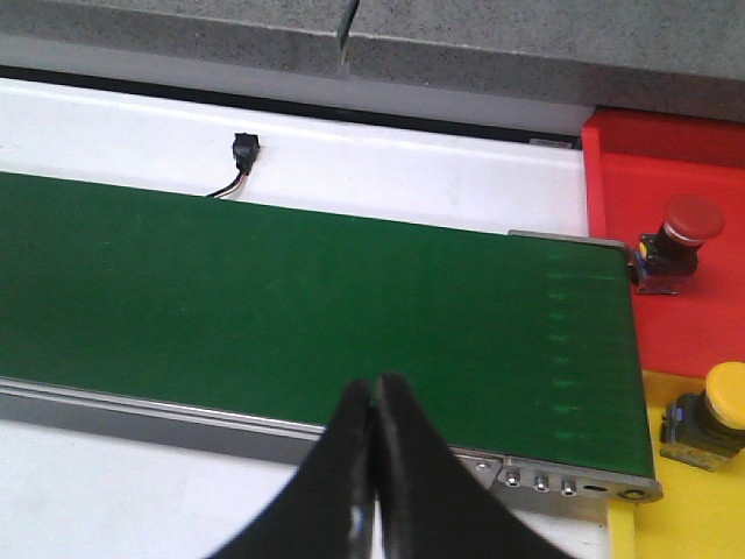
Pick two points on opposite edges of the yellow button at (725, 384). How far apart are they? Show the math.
Physical size ≈ 3.3 cm
Endpoints: (725, 362), (725, 424)
Size in pixels = 424 − 362 = 62 px
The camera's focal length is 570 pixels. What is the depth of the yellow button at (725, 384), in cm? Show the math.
Distance = focal length × physical size ÷ size in pixels = 570 × 3.3 ÷ 62 = 30.3 cm
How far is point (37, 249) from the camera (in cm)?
35.7
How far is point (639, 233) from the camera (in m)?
0.458
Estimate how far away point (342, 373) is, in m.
0.314
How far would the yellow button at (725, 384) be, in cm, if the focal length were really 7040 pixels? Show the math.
Distance = focal length × physical size ÷ size in pixels = 7040 × 3.3 ÷ 62 = 374.7 cm
